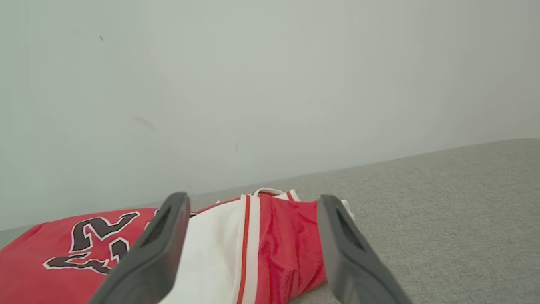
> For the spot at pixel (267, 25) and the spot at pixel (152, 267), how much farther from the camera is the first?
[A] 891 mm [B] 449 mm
B
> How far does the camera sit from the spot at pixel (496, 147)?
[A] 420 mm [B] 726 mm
A
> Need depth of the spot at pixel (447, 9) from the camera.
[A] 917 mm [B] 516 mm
B
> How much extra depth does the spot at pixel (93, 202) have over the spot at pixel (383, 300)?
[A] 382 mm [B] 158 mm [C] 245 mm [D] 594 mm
D
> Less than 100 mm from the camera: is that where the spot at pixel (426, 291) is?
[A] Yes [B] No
B
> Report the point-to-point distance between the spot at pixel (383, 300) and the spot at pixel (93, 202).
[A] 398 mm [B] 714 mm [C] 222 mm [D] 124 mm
B
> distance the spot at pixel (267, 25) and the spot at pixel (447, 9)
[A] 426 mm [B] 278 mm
B
